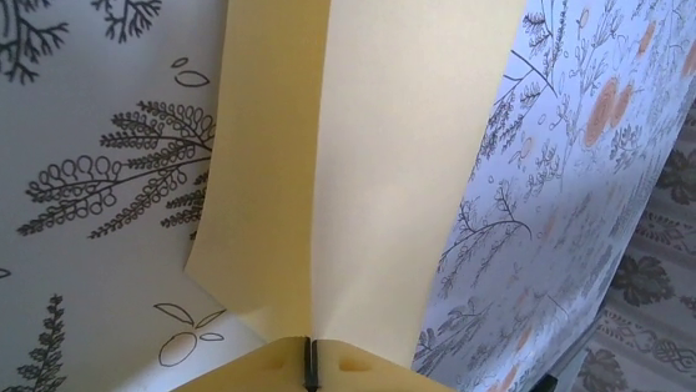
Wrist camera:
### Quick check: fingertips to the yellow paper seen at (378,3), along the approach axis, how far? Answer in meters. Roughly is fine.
0.03 m.

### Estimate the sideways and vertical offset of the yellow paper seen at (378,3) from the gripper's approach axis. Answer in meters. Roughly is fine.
0.01 m to the right and 0.06 m up.

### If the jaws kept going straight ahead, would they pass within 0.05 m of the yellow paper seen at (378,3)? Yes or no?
No.

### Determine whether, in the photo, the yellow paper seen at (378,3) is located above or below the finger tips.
Above.

